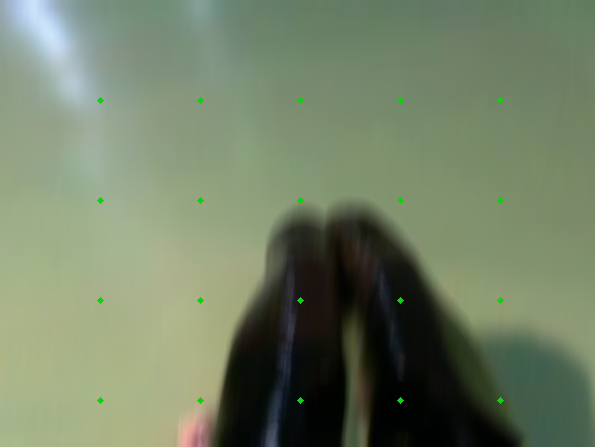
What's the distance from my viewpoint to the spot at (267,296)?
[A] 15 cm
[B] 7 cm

B

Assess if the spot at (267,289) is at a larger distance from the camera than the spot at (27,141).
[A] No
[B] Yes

A

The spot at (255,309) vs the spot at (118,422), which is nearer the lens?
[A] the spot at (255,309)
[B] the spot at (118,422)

A

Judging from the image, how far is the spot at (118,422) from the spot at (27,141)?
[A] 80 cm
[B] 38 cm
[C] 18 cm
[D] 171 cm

C

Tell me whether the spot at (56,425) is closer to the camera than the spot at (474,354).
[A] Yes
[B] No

B

